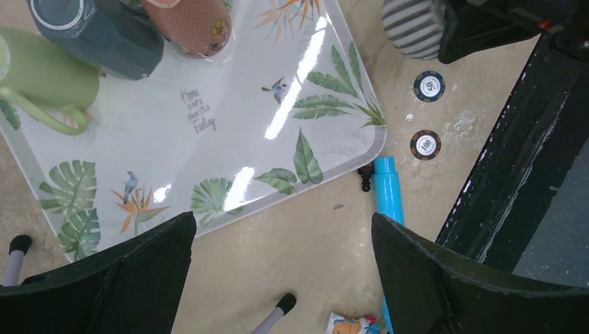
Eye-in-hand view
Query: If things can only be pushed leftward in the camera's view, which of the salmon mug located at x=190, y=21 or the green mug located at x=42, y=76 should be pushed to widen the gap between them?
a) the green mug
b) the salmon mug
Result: a
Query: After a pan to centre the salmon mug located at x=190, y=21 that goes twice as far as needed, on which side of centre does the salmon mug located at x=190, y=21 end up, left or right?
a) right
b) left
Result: a
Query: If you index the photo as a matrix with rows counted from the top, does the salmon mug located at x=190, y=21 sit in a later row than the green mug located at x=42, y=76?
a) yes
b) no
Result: b
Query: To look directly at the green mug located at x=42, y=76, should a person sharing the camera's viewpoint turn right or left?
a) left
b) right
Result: a
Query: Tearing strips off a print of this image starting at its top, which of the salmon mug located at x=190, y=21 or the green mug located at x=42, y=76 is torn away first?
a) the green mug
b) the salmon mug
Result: b
